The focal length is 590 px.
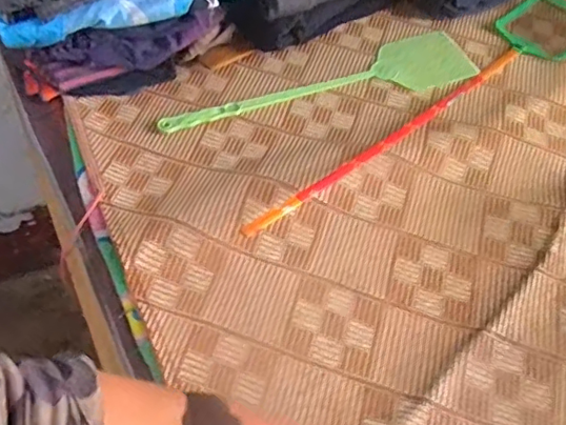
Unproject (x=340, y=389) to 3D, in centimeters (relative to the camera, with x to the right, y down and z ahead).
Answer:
(6.1, 18.9, 62.8)

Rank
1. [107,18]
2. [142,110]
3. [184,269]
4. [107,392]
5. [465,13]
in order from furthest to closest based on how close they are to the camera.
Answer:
[465,13] > [142,110] > [107,18] > [184,269] > [107,392]

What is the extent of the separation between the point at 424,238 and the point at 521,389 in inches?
8.35

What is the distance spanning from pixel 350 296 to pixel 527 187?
0.962 feet

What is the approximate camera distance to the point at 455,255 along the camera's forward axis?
2.430 ft

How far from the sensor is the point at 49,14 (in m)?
0.751

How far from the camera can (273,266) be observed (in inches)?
28.07

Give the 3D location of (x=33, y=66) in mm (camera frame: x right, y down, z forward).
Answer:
(-371, -216, 877)

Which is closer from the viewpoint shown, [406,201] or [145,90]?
[406,201]

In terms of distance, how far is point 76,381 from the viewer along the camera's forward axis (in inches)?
11.67

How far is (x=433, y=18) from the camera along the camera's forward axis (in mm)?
989

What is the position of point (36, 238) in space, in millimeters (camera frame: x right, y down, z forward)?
(-575, 60, 1376)

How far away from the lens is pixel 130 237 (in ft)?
2.293

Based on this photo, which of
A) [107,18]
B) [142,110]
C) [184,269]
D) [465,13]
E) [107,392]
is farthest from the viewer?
[465,13]

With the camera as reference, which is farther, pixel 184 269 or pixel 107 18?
pixel 107 18

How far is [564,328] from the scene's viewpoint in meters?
0.681

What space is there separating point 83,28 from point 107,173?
0.190 meters

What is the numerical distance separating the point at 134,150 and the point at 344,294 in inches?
13.63

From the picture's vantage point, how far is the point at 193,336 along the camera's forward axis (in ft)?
2.146

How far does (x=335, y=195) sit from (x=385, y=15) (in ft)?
1.311

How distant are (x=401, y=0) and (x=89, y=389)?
894 millimetres

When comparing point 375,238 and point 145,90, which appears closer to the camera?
point 375,238

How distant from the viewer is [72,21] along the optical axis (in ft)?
2.487
